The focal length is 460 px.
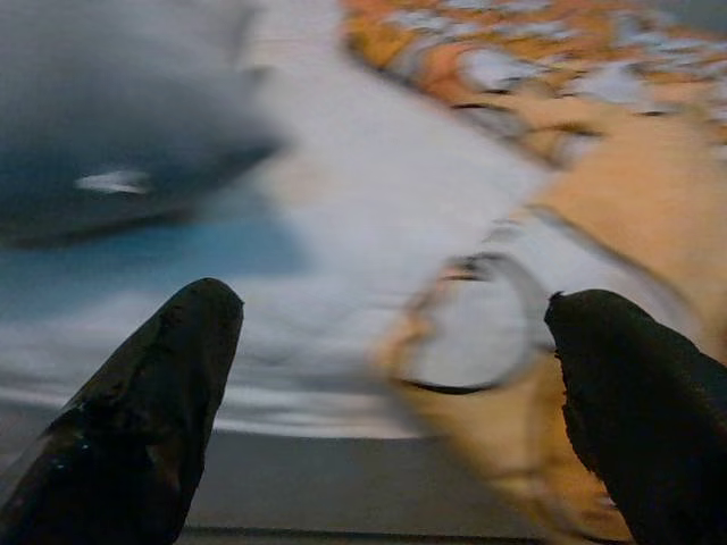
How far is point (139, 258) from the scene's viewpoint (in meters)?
0.331

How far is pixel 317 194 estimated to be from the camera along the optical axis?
0.402 metres

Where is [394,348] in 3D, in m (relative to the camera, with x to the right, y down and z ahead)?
(0.022, 0.052, 0.305)

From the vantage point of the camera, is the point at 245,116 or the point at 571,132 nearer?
the point at 245,116

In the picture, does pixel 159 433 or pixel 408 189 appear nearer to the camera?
pixel 159 433

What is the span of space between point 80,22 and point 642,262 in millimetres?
386

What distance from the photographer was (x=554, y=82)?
1.698 feet

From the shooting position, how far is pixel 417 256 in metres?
0.349

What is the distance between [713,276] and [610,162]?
0.121 metres

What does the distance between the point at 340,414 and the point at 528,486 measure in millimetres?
129

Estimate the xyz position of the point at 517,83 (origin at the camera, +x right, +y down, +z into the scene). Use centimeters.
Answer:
(17.5, -20.9, 51.7)

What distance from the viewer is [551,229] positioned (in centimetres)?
35.0

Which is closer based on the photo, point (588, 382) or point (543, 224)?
point (588, 382)

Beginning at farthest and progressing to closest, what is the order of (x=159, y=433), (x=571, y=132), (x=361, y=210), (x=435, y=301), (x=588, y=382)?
(x=571, y=132), (x=361, y=210), (x=435, y=301), (x=588, y=382), (x=159, y=433)

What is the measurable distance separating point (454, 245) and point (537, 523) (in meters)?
0.197

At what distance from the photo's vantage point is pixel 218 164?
26.8 cm

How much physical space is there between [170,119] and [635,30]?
3.554 ft

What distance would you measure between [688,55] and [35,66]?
101.5 cm

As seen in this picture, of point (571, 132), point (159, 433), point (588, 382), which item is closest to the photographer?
point (159, 433)

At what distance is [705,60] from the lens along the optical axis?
2.685 ft

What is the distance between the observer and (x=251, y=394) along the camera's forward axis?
0.306m

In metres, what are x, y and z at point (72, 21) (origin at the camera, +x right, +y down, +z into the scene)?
(-0.170, -0.146, 0.272)

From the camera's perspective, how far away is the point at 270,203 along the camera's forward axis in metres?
0.386
